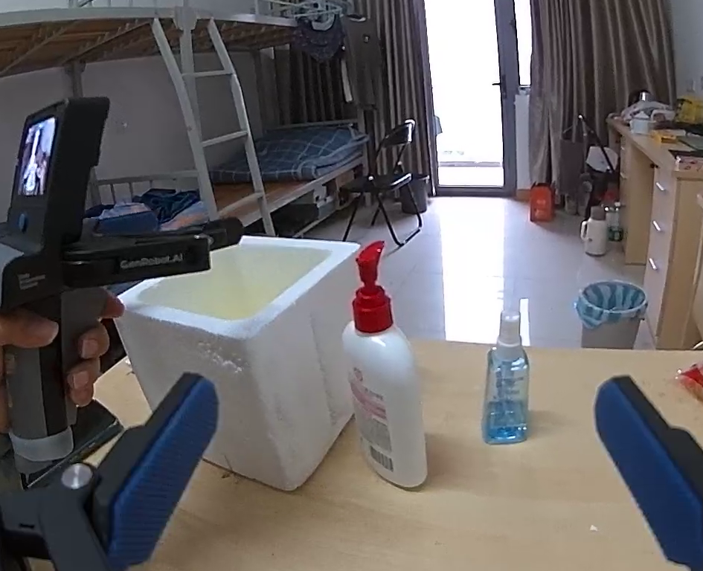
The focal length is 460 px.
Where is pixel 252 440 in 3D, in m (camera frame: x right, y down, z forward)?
(-0.079, 0.122, 0.340)

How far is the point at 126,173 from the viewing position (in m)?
2.617

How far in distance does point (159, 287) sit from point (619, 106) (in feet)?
11.311

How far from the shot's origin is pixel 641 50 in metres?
2.506

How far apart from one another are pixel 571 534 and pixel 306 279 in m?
0.289

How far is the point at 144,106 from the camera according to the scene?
265.7cm

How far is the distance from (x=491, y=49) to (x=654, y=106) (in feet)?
4.970

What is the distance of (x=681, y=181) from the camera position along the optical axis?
119.0 centimetres

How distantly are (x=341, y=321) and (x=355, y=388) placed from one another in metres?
0.079

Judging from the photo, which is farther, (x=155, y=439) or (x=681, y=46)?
(x=681, y=46)

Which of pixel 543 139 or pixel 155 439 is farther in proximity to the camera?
pixel 543 139

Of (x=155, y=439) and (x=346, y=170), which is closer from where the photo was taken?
(x=155, y=439)

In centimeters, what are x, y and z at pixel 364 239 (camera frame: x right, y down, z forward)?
(8.3, -30.4, 303.3)

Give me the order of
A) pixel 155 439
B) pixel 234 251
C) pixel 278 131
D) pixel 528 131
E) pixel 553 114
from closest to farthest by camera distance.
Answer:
1. pixel 155 439
2. pixel 234 251
3. pixel 553 114
4. pixel 528 131
5. pixel 278 131

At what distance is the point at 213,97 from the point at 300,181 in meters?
1.072

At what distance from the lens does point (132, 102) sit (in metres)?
2.560

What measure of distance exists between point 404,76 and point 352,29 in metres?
0.619

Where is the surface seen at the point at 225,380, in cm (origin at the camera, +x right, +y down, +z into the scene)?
(-9.1, 6.9, 31.7)

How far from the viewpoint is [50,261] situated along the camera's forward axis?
7.53 inches

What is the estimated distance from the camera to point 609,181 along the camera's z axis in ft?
8.162

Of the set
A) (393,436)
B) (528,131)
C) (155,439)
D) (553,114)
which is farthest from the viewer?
(528,131)

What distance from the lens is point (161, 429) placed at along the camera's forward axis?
0.090 m

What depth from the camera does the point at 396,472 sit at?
34.1cm
